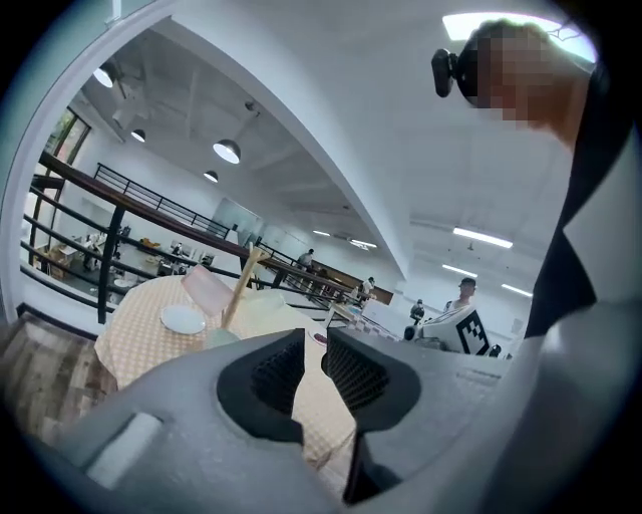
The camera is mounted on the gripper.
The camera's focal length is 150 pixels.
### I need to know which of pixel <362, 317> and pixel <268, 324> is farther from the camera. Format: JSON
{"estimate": "pixel <362, 317>"}

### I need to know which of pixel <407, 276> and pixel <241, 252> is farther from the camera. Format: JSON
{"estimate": "pixel <407, 276>"}

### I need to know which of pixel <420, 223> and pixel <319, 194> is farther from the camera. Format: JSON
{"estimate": "pixel <319, 194>"}

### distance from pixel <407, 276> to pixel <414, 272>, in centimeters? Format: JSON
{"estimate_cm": 36}

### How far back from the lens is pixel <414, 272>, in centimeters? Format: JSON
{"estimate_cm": 576}

